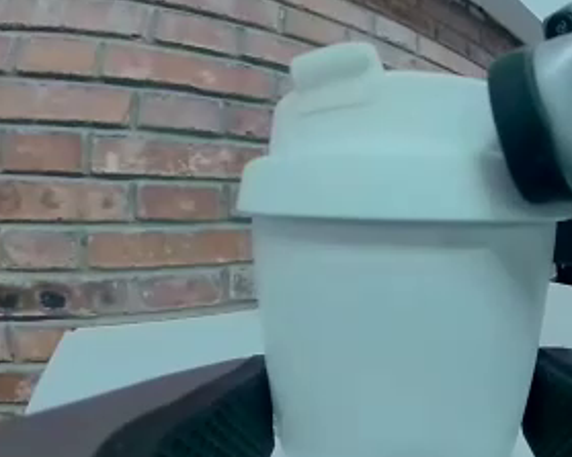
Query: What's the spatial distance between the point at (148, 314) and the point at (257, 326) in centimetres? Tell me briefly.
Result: The distance is about 14.7 centimetres.
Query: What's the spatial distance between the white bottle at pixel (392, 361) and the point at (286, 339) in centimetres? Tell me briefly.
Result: The distance is about 2.3 centimetres.
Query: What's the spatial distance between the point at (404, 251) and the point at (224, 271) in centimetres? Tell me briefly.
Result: The distance is about 42.6 centimetres.
